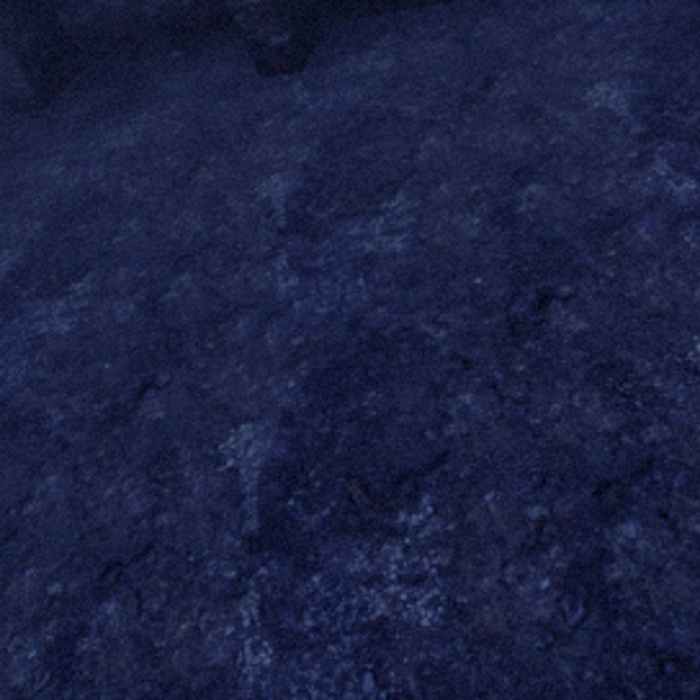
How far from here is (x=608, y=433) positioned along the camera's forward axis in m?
5.28

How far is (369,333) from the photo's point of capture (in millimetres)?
6529

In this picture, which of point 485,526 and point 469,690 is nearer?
point 469,690

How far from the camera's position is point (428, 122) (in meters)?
8.33

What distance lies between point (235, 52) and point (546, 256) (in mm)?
6454

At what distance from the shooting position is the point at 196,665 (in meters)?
5.07

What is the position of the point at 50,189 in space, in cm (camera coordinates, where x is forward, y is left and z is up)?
(998, 375, 203)

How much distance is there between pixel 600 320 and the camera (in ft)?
19.4

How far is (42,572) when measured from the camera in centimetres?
592

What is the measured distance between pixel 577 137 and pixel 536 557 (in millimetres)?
4112

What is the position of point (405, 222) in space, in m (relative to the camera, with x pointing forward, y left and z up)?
(7.34, -0.48, 1.17)

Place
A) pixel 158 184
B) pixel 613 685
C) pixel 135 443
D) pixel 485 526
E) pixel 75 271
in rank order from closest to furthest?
pixel 613 685
pixel 485 526
pixel 135 443
pixel 75 271
pixel 158 184

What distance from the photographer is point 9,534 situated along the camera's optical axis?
6.27m

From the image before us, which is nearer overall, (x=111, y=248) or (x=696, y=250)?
(x=696, y=250)

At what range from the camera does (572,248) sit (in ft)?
21.2

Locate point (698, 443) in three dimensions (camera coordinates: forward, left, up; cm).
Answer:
(504, -206, -54)

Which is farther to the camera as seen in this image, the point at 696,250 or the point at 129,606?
the point at 696,250

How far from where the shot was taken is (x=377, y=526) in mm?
5335

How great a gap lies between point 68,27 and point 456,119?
22.9 ft

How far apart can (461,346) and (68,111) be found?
7994mm

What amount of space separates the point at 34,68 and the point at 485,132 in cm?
725

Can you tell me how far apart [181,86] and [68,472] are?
6.27 meters

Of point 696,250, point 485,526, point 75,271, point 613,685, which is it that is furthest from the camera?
point 75,271
